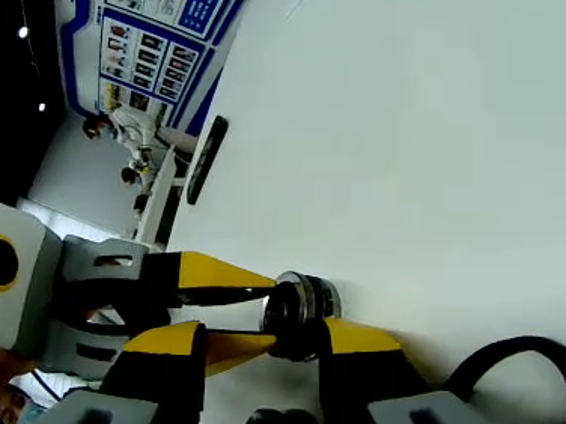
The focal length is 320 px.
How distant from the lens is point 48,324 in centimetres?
12.9

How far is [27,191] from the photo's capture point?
346.1cm

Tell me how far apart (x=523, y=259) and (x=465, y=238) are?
23 mm

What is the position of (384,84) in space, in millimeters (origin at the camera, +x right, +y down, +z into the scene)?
(56, -67, 155)

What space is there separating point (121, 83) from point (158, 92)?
49.3 cm

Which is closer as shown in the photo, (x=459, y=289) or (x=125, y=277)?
(x=459, y=289)

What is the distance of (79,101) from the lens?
357.7 cm

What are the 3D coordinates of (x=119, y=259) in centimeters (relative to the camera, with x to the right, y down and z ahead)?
(-8.9, 2.8, 15.8)

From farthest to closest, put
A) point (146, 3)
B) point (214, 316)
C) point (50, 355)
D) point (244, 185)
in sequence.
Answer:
1. point (146, 3)
2. point (244, 185)
3. point (214, 316)
4. point (50, 355)

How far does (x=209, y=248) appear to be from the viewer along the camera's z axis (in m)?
0.355

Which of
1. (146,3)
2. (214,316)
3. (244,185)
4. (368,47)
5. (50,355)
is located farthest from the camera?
(146,3)

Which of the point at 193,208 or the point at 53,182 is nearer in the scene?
the point at 193,208

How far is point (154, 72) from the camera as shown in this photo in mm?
2947

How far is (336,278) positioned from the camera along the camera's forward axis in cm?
14.6

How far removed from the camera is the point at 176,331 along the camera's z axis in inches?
3.78

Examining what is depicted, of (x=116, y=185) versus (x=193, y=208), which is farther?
(x=116, y=185)

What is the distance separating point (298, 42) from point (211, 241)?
0.246 m

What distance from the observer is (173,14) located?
7.255 ft

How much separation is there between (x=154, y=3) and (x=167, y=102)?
4.731 ft

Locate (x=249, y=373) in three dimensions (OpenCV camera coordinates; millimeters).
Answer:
(-20, 105, 186)

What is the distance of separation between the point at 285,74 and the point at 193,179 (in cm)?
30.7

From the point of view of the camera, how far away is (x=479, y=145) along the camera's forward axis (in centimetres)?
9.5

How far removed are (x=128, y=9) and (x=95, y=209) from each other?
2713 mm
